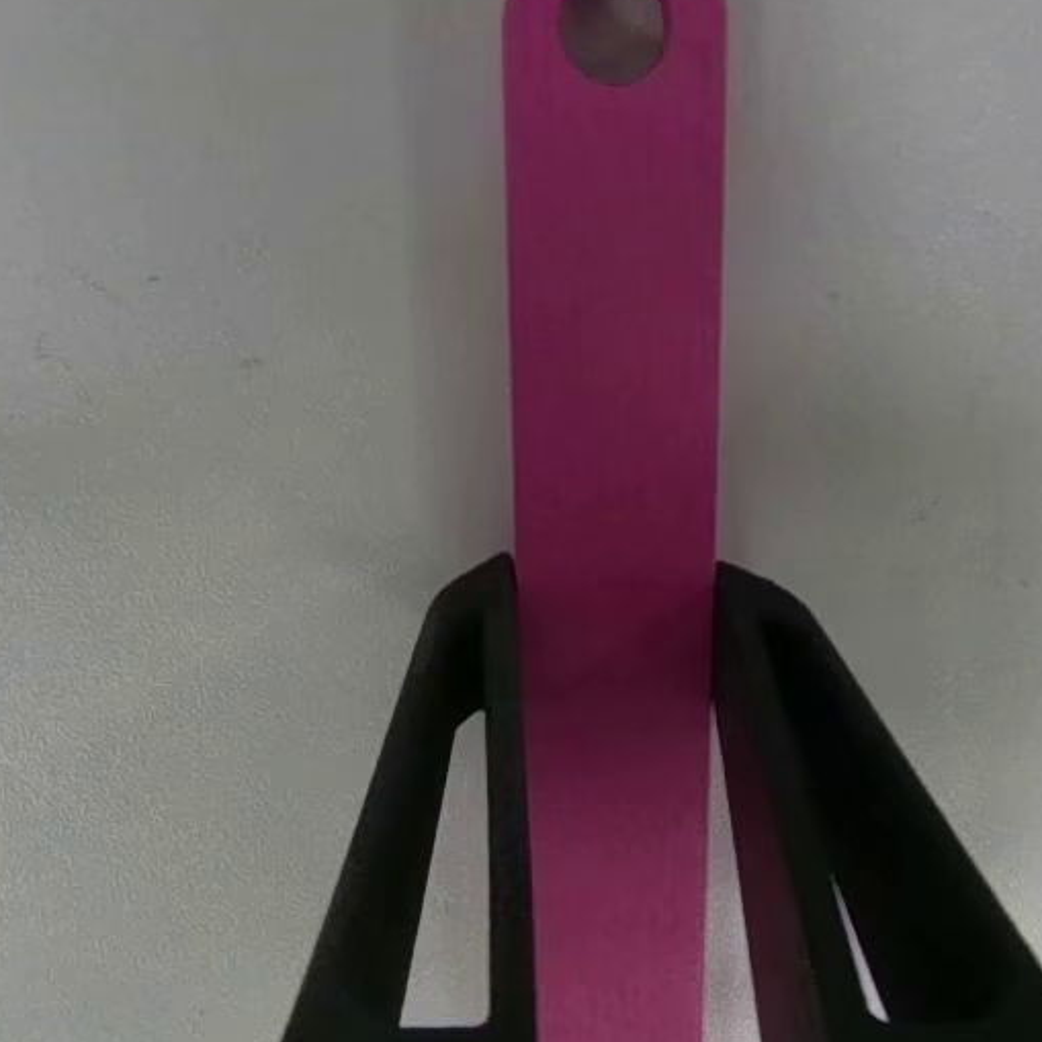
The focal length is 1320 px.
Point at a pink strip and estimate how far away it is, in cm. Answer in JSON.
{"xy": [609, 144], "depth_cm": 9.8}
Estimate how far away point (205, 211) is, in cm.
11.3
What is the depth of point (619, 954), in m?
0.124
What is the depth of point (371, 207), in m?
0.114
